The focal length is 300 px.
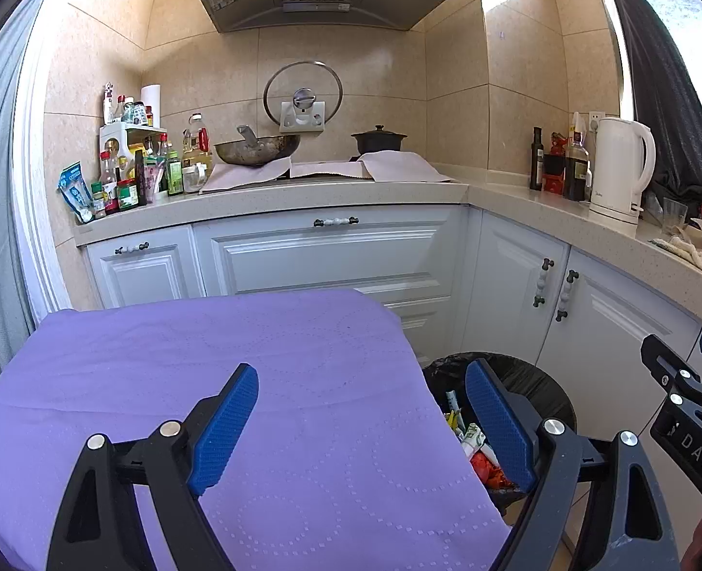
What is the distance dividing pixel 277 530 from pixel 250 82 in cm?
139.8

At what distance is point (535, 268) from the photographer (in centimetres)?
60.8

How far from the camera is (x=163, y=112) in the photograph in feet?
3.120

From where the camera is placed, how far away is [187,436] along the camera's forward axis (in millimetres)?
67

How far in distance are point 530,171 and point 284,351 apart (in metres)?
1.043

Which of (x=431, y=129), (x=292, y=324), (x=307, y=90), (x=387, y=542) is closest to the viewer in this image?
(x=387, y=542)

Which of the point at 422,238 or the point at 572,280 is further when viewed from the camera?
the point at 422,238

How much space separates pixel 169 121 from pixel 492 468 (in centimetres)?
156.0

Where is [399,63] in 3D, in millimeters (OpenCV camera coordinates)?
(211, -1023, 1075)

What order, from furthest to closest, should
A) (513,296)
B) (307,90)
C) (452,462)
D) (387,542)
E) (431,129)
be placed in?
(431,129) → (307,90) → (513,296) → (452,462) → (387,542)

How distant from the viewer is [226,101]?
101.6 cm

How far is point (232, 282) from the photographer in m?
0.796

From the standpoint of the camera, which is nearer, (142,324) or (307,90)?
(142,324)

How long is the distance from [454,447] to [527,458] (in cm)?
21.9

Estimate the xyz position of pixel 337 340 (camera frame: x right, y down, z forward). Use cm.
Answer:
(-1.9, 7.8, 41.2)

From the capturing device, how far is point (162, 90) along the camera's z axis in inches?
35.50

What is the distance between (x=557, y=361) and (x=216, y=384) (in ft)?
2.241

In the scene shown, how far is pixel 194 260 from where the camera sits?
28.86 inches

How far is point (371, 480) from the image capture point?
0.216 m

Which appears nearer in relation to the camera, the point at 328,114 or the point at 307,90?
the point at 307,90

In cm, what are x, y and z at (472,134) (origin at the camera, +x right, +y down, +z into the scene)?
(43.5, -54.9, 90.9)

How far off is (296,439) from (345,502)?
0.085 meters

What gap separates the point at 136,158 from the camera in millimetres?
656
